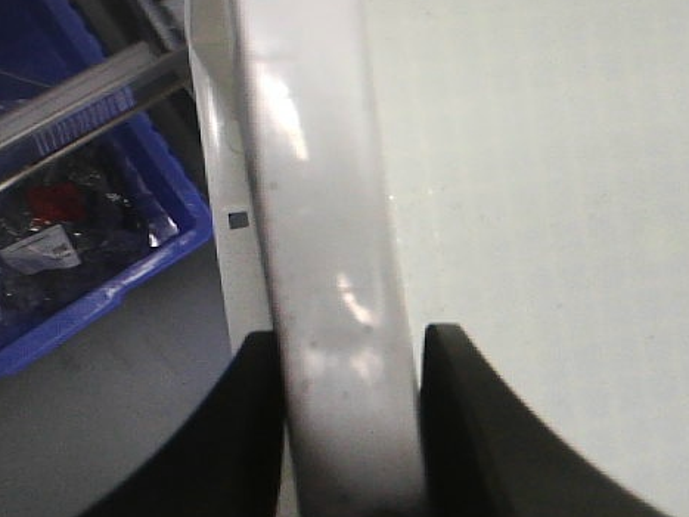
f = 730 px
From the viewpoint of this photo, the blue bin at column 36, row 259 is 35.1 inches away.
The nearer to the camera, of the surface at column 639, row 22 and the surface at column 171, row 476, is the surface at column 171, row 476.
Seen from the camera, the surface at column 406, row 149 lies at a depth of 12.1 inches.
